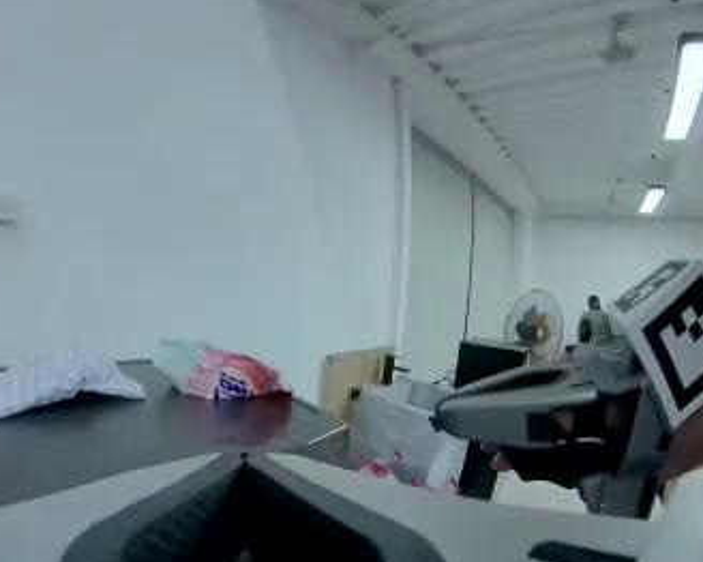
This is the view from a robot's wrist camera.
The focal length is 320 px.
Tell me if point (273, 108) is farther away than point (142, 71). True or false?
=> True.
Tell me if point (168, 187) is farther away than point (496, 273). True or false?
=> False.
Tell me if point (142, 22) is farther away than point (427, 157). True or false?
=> False.
